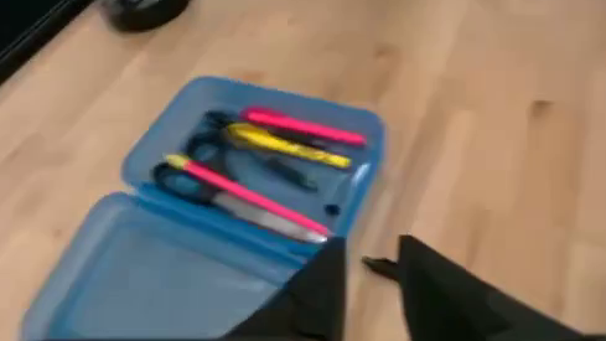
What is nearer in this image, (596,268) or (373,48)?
(596,268)

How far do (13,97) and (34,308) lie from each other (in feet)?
1.063

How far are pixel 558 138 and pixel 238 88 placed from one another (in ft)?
0.970

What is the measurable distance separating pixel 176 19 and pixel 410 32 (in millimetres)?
314

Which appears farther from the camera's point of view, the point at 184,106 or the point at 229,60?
the point at 229,60

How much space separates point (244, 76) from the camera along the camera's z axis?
46.1 cm

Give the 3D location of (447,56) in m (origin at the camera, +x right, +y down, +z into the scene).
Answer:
(0.152, -0.119, 0.412)

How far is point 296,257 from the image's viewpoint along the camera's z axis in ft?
1.001

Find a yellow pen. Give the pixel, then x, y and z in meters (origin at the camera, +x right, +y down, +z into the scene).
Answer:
(284, 146), at (-0.017, -0.021, 0.374)

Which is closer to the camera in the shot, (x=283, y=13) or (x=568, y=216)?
(x=568, y=216)

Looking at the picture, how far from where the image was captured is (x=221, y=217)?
1.120 ft

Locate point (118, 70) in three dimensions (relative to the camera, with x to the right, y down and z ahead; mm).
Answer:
(-230, -125, 518)

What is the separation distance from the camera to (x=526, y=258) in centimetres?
27.9

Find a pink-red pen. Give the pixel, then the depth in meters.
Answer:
[304, 127], 0.381 meters

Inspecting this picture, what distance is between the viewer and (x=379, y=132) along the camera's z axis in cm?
33.7

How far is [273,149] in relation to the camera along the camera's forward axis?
1.242ft

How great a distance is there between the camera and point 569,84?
1.174 ft

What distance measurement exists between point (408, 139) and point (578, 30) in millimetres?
222

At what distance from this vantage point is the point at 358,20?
0.475 metres
